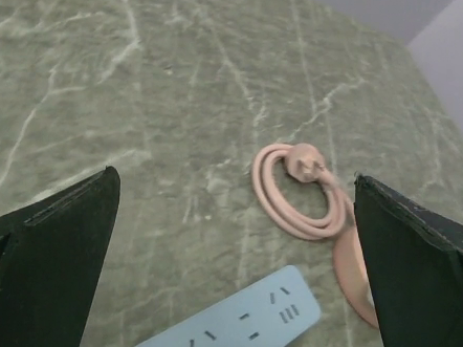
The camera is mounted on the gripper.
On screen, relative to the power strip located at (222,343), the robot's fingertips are higher.
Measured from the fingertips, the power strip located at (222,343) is 142 millimeters away.
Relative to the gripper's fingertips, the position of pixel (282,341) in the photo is lower.
